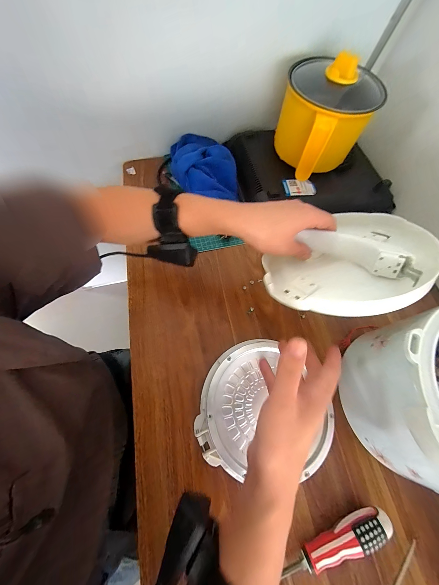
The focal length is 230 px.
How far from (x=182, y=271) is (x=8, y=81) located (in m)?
0.411

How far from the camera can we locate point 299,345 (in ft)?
0.686

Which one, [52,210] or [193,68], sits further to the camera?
[193,68]

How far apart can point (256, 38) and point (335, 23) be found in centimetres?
16.2

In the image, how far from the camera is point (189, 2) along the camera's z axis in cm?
31.5

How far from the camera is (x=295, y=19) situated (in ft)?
1.373

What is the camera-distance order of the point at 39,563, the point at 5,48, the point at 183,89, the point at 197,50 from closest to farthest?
the point at 39,563
the point at 5,48
the point at 197,50
the point at 183,89

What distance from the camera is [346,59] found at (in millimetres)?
362

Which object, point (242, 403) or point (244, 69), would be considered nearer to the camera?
point (242, 403)

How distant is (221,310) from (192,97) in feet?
1.619

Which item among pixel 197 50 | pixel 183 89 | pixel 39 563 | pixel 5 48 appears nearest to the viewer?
pixel 39 563

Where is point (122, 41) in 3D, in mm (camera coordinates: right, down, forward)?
(-144, -373, 337)

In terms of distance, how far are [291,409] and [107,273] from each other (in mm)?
1197

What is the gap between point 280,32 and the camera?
0.436m

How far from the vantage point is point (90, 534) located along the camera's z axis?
0.227 metres

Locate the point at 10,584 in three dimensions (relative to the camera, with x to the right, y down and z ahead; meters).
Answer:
(-0.159, 0.222, 0.172)

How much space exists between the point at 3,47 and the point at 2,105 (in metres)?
0.135

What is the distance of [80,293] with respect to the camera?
1.178 meters

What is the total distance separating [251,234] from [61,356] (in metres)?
0.265

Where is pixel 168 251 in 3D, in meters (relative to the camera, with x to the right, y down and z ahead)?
(-0.073, -0.059, 0.326)

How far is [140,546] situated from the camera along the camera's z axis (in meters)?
0.283

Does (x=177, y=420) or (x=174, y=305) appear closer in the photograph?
(x=177, y=420)

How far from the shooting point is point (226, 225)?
290 mm
